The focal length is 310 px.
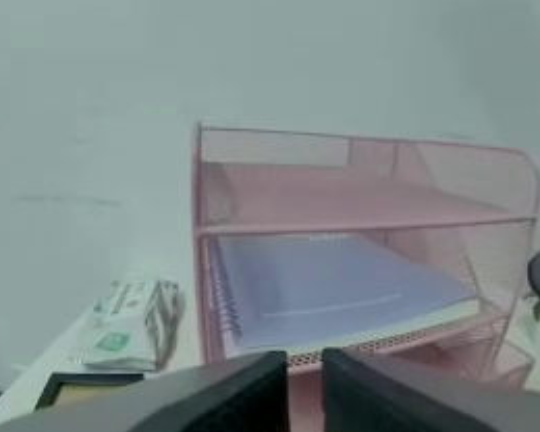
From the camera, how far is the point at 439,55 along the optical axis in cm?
48.2

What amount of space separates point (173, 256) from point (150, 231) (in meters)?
0.064

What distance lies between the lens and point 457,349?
283 millimetres

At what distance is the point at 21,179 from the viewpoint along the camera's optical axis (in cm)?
58.1

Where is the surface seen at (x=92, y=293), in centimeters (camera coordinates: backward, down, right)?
(-62.6, 16.6, -38.1)

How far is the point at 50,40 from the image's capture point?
0.513 metres

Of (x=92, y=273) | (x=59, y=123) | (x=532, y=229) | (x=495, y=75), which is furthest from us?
(x=92, y=273)

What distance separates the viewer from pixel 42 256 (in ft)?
2.021

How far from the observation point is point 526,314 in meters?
0.380

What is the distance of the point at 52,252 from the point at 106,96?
1.136 ft

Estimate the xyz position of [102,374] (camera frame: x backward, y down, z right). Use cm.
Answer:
(-32.8, 18.4, -19.8)

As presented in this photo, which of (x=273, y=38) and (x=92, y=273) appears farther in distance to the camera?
(x=92, y=273)

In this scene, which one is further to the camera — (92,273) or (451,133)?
(92,273)

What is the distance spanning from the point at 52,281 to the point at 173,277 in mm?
295

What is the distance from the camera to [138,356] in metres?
0.343

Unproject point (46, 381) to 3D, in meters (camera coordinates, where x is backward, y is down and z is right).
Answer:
(-0.311, 0.193, -0.267)

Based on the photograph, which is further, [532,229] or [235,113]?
[235,113]

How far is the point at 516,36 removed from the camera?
457mm

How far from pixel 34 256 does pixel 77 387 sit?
0.443 meters

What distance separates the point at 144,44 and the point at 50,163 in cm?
29.8

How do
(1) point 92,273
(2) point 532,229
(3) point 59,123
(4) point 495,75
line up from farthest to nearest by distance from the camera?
1. (1) point 92,273
2. (3) point 59,123
3. (4) point 495,75
4. (2) point 532,229

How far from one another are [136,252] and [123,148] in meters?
0.200

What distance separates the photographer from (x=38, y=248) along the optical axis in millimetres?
613
